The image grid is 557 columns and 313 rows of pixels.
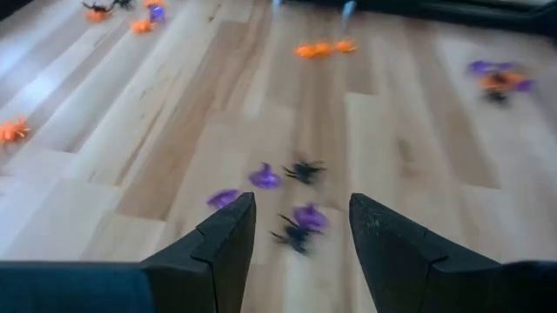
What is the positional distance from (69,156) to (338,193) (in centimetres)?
21.6

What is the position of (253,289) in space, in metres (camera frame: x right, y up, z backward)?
(-0.017, -0.081, -0.174)

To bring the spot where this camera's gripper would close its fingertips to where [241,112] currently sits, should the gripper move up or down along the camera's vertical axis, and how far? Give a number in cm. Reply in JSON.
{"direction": "up", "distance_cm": 6.3}

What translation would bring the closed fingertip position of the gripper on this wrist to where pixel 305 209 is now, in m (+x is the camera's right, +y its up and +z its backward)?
(0.009, -0.019, -0.103)

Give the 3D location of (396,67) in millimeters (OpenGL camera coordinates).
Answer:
(142, 112, -344)

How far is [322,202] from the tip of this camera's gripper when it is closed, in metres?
0.112

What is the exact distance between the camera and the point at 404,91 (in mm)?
314

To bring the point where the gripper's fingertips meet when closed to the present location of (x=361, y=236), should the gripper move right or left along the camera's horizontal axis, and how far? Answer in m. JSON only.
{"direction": "right", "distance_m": 0.017}

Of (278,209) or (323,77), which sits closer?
(278,209)

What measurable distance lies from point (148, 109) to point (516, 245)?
12.78 inches

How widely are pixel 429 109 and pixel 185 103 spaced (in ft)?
0.825

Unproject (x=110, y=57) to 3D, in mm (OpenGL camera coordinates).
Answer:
(-185, 111, -306)

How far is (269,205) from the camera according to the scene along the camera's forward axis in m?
0.212

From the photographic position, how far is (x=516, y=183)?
247mm

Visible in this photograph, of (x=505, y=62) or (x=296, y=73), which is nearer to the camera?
(x=296, y=73)

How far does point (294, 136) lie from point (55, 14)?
0.346m

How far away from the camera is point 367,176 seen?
0.238 meters

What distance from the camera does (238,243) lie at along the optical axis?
77 mm

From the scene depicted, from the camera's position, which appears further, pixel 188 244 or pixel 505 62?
pixel 505 62

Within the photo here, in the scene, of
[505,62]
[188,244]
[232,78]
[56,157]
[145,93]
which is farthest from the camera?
[505,62]

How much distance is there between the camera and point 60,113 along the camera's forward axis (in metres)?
0.249

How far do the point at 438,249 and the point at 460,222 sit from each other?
18.7 centimetres

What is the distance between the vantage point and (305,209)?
0.213 m

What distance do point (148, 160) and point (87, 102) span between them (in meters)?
0.097

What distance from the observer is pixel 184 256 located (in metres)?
0.061

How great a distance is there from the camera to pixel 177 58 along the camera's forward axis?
31.4 cm

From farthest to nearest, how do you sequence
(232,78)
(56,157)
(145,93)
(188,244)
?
(232,78), (145,93), (56,157), (188,244)
